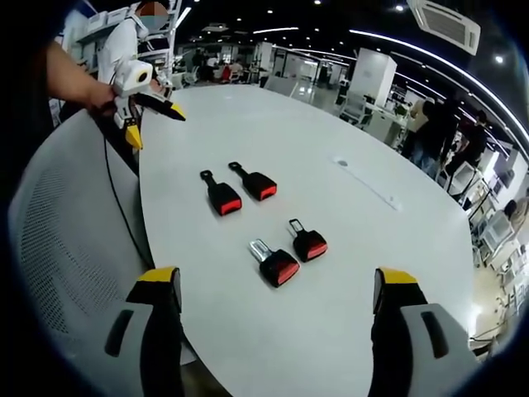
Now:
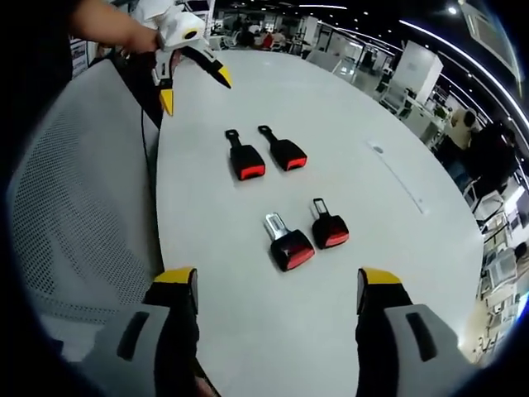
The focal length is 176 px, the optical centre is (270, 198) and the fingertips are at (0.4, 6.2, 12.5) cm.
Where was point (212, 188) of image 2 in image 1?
[196, 226]
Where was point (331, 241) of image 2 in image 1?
[312, 253]
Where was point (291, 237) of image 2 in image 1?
[276, 257]
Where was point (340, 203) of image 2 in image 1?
[315, 218]
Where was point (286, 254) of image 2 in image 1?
[274, 272]
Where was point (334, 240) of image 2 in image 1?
[314, 251]
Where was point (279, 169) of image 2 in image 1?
[254, 200]
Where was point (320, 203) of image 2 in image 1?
[296, 223]
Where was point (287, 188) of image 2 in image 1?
[263, 215]
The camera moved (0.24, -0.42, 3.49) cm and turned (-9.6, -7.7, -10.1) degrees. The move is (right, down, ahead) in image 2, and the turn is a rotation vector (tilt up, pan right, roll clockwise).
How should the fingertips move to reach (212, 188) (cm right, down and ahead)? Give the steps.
In image 1: (196, 226)
Lens distortion: too large to triangulate
Estimated depth ≈ 29.8 cm
Right of the camera ≈ -10.2 cm
Down from the camera ≈ -1.8 cm
Offset = (right, down, depth) - fingertips = (-10.2, -1.8, 29.8) - (0.4, 6.2, 12.5) = (-10.6, -8.0, 17.3) cm
Is that point where the fingertips would close? no
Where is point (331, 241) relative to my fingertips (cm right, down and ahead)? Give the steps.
In image 1: (312, 253)
Lens distortion: small
With the camera's turn undone = (312, 253) rotated by (9.6, 7.7, 10.1) degrees = (328, 232)
Shift in y = 232 - 241 = -9 px, too small to triangulate
Estimated depth ≈ 25.6 cm
Right of the camera ≈ 9.6 cm
Down from the camera ≈ 6.7 cm
Offset = (right, down, depth) - fingertips = (9.6, 6.7, 25.6) - (0.4, 6.2, 12.5) = (9.2, 0.5, 13.1) cm
Is that point where the fingertips would close? no
